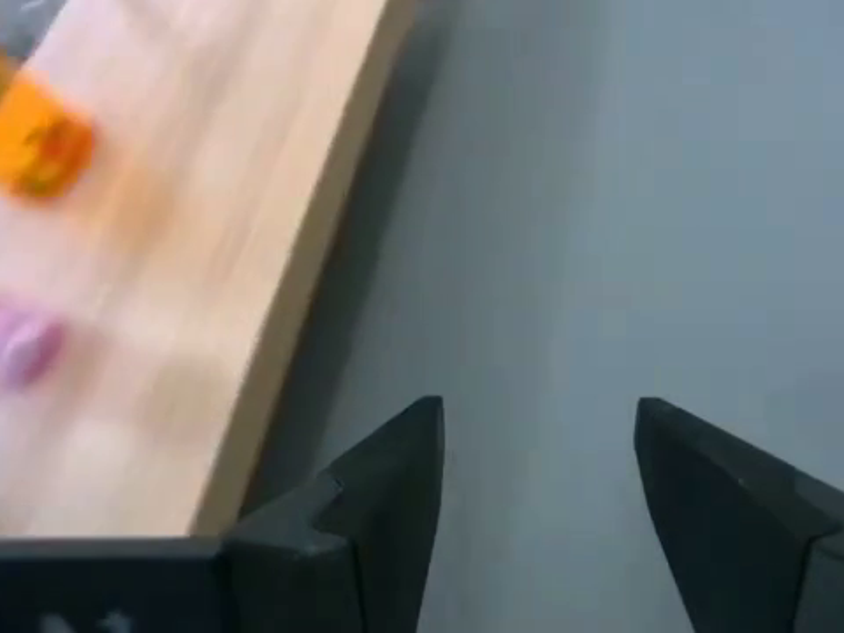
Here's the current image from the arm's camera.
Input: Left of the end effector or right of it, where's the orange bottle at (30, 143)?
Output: Left.
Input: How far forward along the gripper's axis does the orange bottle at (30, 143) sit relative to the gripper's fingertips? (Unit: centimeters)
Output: 10.1 cm.
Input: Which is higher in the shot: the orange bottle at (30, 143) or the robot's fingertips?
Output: The orange bottle at (30, 143).
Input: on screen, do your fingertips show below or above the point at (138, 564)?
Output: Above.
